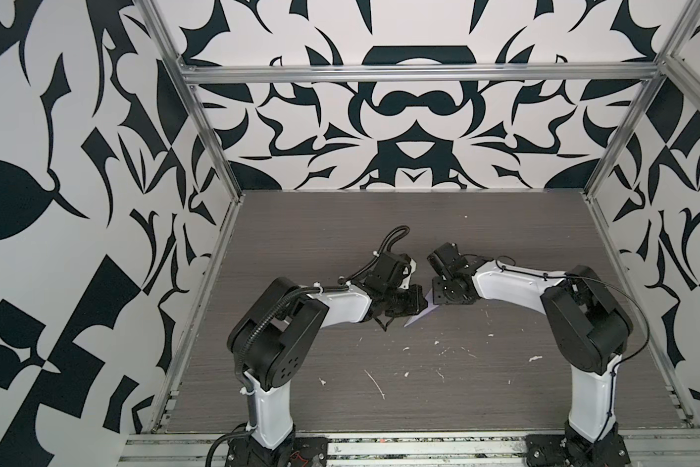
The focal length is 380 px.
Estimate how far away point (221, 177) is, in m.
1.198
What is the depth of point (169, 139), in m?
0.933
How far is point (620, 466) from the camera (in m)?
0.742
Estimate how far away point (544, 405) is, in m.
0.823
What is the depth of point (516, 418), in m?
0.810
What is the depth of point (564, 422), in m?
0.675
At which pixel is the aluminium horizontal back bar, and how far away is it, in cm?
(191, 73), 94.0 cm
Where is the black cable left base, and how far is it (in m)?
(246, 426), 0.589 m
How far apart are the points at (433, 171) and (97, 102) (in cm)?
86.9
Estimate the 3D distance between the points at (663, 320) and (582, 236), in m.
0.305
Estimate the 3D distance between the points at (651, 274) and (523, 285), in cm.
60.2
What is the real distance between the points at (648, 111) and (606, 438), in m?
0.845
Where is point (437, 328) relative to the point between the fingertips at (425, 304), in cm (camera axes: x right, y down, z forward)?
2.9, 5.7, -1.6
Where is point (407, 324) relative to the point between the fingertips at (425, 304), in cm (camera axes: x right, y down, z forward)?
-4.7, 4.7, -1.8
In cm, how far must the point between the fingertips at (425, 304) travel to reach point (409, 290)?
10.6
